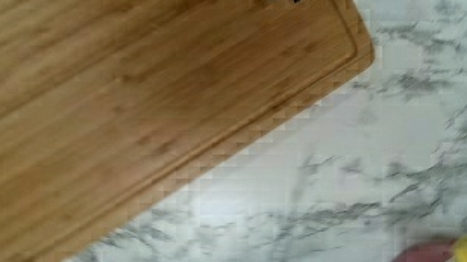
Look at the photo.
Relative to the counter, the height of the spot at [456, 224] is 0 inches.
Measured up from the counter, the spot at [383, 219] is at 0 inches.
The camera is 17 inches above the counter.
